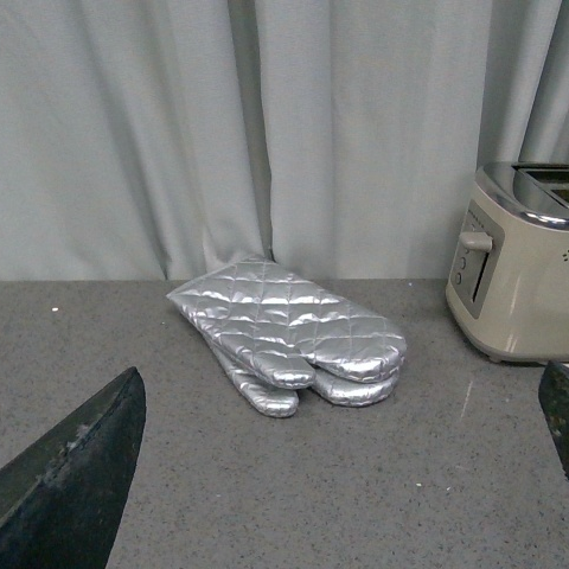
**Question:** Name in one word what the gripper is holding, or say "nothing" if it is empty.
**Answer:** Nothing

**Question:** Depth estimate for the toaster at x=560, y=279, please. (in millimetres)
**Answer:** 458 millimetres

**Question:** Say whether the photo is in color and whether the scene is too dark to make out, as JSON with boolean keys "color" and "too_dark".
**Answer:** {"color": true, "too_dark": false}

**Question:** In which direction and by how much should the end effector translate sideways to align with the toaster at x=560, y=279? (in millimetres)
**Answer:** Right 251 millimetres

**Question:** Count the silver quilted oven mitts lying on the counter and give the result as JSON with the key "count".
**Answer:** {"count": 2}

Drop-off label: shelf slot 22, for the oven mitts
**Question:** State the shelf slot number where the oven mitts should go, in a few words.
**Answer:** Shelf slot 22

